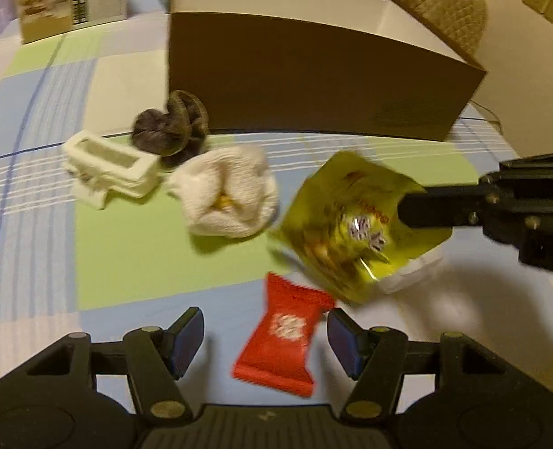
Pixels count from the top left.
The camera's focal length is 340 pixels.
<question>Find the distance between the worktop located at (28, 234) and the camera. No need to be exact. Spell it out.</question>
<answer>Twenty centimetres.</answer>
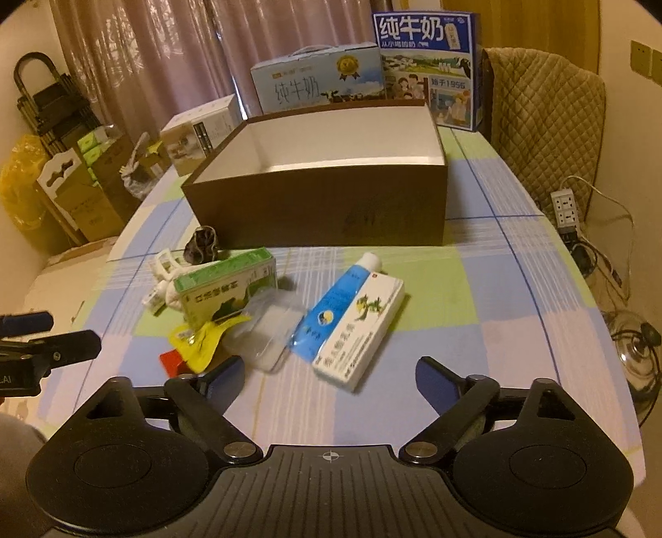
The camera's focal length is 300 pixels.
<question>Find the distance between the empty brown box located at (331, 206) and the camera. No need to be exact. Spell it out.</question>
<answer>Thirty-six centimetres.</answer>
